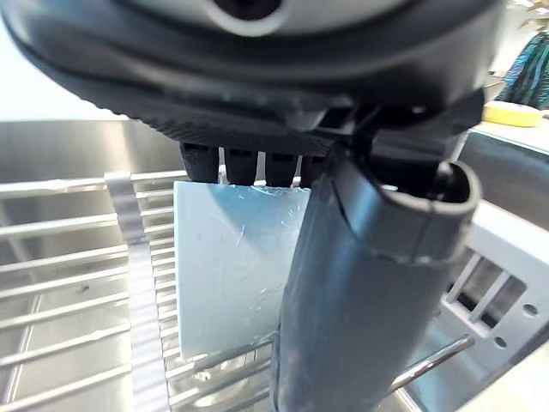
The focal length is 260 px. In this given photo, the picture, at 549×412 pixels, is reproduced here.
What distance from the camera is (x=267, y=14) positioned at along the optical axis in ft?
0.129

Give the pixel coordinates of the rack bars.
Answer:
(77, 309)

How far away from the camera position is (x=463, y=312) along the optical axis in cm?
18.4

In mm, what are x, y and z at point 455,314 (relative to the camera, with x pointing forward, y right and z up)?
(188, 121, -69)

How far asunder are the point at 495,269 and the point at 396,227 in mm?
162

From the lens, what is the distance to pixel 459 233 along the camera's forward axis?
5.0 centimetres

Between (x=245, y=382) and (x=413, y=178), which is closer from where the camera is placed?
(x=413, y=178)

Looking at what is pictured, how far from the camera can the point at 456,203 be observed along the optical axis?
0.053 meters

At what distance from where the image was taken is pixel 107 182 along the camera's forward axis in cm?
19.4

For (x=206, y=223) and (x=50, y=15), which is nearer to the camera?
(x=50, y=15)

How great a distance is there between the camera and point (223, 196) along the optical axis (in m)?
0.115

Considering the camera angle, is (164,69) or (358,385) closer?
(164,69)

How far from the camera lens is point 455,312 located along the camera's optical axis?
0.185 meters

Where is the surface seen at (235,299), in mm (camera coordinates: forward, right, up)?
(132, -26, -42)

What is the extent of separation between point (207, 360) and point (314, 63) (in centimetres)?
15.0

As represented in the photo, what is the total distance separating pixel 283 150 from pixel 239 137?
0.015m

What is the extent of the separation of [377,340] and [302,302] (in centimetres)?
1.9

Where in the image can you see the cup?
[228,266]

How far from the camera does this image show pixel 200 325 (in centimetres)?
13.4
